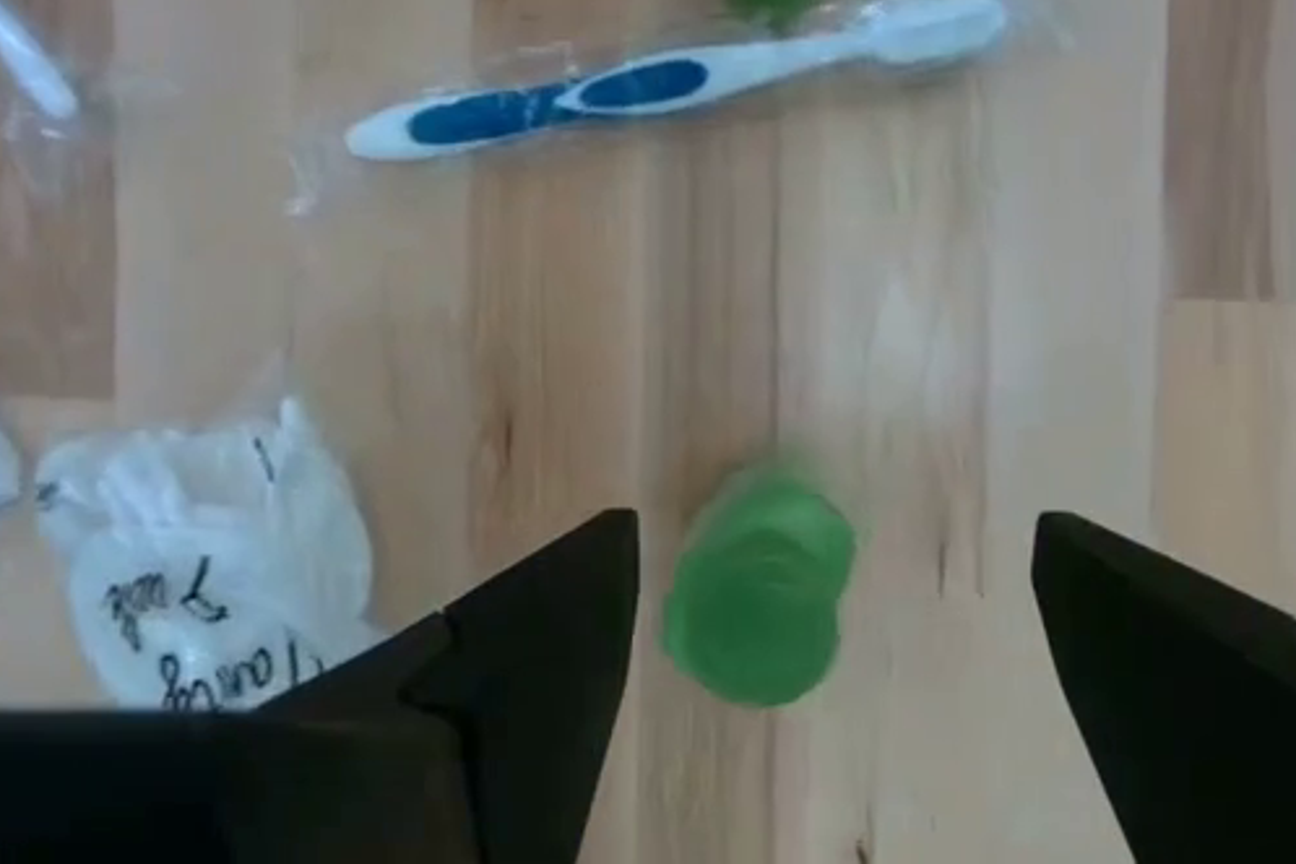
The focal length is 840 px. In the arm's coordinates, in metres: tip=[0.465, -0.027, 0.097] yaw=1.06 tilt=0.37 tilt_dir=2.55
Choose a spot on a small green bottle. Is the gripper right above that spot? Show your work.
Small green bottle: at (766, 560)
Where the gripper would land: (787, 476)
Gap right in the picture ≈ -0.009 m
Gap up in the picture ≈ -0.005 m
Picture right, in the arm's axes = (cos(yaw), sin(yaw)) = (cos(1.06), sin(1.06)) = (0.489, 0.872)
Picture up, in the arm's axes = (-sin(yaw), cos(yaw)) = (-0.872, 0.489)
Move = gap right × picture right + gap up × picture up = -0.009 × (0.489, 0.872) + (-0.005) × (-0.872, 0.489) = (0.000, -0.010) m
New position = tip + move = (0.465, -0.027) + (0.000, -0.010) = (0.465, -0.037) m
Distance to move = √(0.000² + (-0.010)²) = 0.010 m
Lined up (within 0.02 m)? 0.010 < 0.02, so yes
